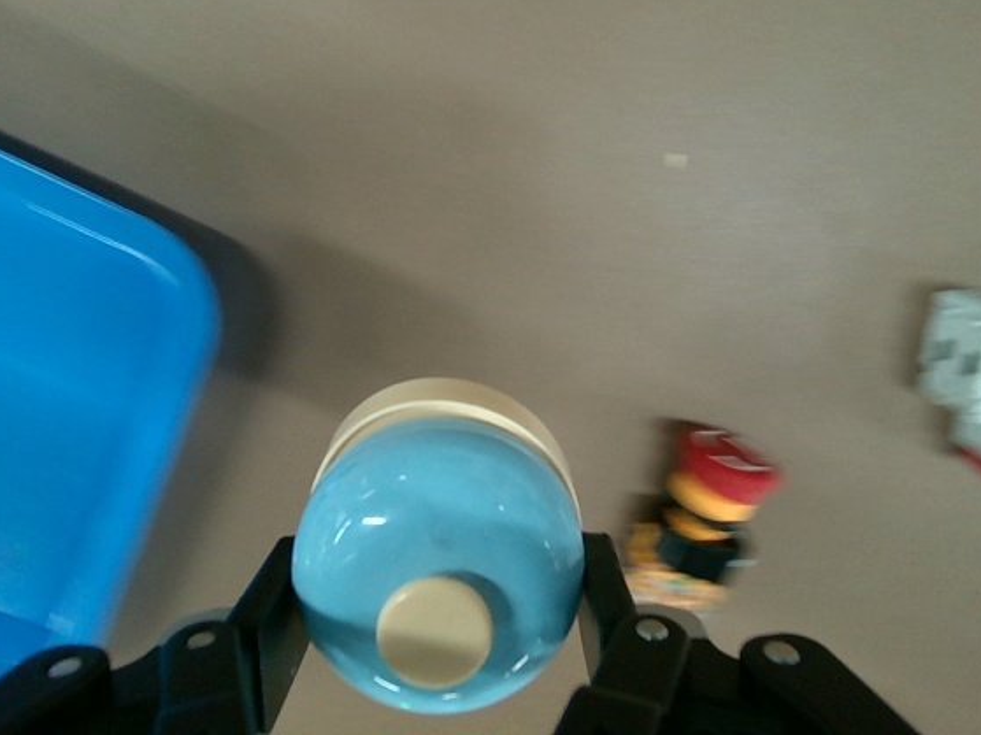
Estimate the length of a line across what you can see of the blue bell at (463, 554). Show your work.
Real span ≈ 5.5 cm
Opposite edges: (310, 503), (579, 593)
Span in the image = √((579 - 310)² + (593 - 503)²) = 284 px
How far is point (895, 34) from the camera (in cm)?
24.5
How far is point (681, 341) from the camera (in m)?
0.28
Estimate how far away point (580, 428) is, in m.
0.29
